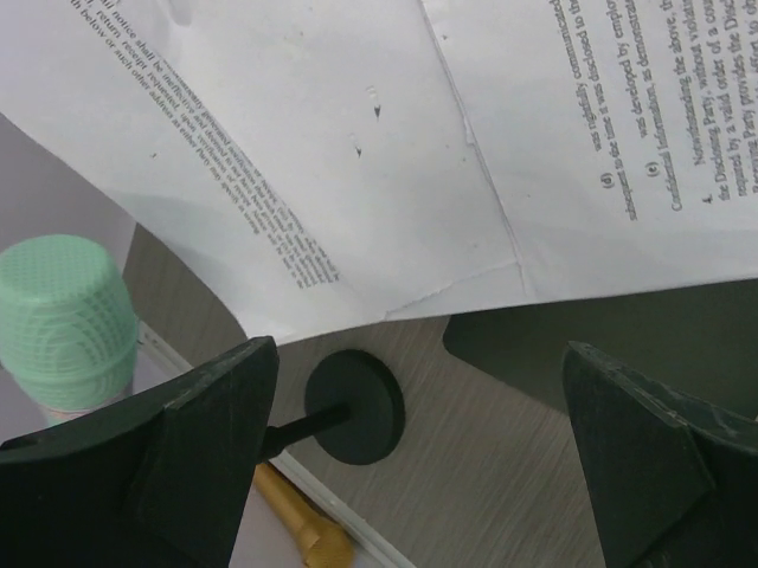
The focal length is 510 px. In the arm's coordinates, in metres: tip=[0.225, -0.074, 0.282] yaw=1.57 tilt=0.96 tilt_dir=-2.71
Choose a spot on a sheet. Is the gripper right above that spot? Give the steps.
Sheet: at (403, 159)
Going straight down, the gripper lands at: (606, 299)
Gap right in the picture: about -0.012 m
Gap up in the picture: about 0.058 m
Picture right, in the arm's axes = (cos(yaw), sin(yaw)) = (cos(1.57), sin(1.57)) = (0.001, 1.000)
Picture up, in the arm's axes = (-sin(yaw), cos(yaw)) = (-1.000, 0.001)
Move = gap right * picture right + gap up * picture up = -0.012 * (0.001, 1.000) + 0.058 * (-1.000, 0.001) = (-0.058, -0.012) m
Goal = tip + move = (0.225, -0.074) + (-0.058, -0.012) = (0.167, -0.086) m
Distance to move = sqrt((-0.058)^2 + (-0.012)^2) = 0.059 m
Lined up (within 0.02 m)? 0.059 >= 0.02, so no
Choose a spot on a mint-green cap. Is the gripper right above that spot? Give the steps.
Mint-green cap: at (58, 296)
Going straight down, the gripper lands at: (606, 299)
Gap right in the picture: about -0.109 m
Gap up in the picture: about 0.014 m
Picture right, in the arm's axes = (cos(yaw), sin(yaw)) = (cos(1.57), sin(1.57)) = (0.001, 1.000)
Picture up, in the arm's axes = (-sin(yaw), cos(yaw)) = (-1.000, 0.001)
Move = gap right * picture right + gap up * picture up = -0.109 * (0.001, 1.000) + 0.014 * (-1.000, 0.001) = (-0.014, -0.109) m
Goal = tip + move = (0.225, -0.074) + (-0.014, -0.109) = (0.211, -0.183) m
Distance to move = sqrt((-0.014)^2 + (-0.109)^2) = 0.110 m
Lined up (within 0.02 m)? 0.110 >= 0.02, so no
